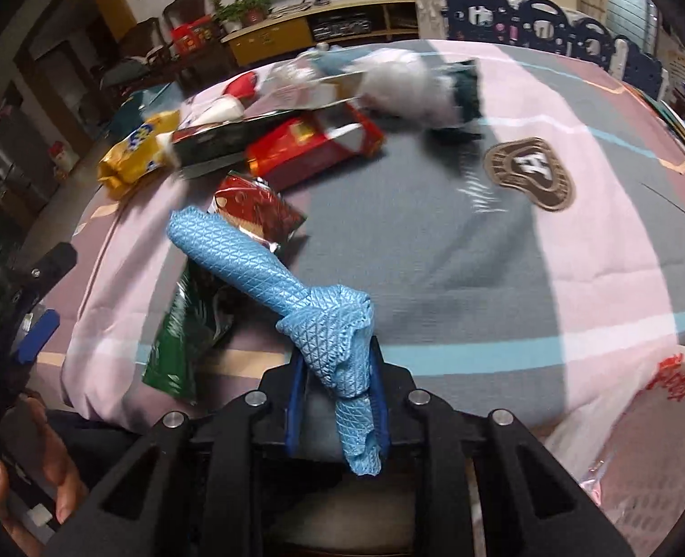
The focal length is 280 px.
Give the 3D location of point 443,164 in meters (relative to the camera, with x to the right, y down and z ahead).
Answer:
(0.074, -0.083, 0.180)

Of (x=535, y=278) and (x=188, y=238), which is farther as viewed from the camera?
(x=535, y=278)

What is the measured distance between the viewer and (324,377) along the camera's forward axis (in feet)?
0.314

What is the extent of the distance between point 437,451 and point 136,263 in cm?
24.2

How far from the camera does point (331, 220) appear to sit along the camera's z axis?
174mm

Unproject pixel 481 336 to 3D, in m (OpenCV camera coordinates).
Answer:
(0.068, 0.029, 0.123)

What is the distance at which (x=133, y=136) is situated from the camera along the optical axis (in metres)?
0.219

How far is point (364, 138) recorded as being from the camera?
0.181 m

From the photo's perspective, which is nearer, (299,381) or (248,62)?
(299,381)

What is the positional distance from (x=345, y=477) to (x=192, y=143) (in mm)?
250

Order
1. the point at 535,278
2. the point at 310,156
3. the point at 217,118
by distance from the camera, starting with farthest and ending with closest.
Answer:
1. the point at 217,118
2. the point at 310,156
3. the point at 535,278

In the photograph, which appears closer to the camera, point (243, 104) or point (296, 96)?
point (296, 96)

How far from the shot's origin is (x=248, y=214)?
0.134 meters

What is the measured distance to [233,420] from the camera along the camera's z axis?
6.6cm

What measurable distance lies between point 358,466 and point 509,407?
7.6 centimetres

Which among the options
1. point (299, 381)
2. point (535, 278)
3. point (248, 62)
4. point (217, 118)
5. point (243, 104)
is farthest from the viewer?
point (248, 62)

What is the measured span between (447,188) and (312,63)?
0.722 feet

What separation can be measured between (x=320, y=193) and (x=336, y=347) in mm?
125

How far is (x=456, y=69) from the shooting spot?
140 mm

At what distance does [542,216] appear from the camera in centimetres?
14.5

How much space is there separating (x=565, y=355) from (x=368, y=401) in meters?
0.108

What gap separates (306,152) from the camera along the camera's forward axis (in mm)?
178

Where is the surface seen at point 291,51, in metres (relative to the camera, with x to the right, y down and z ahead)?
(-0.387, -1.761, 1.602)
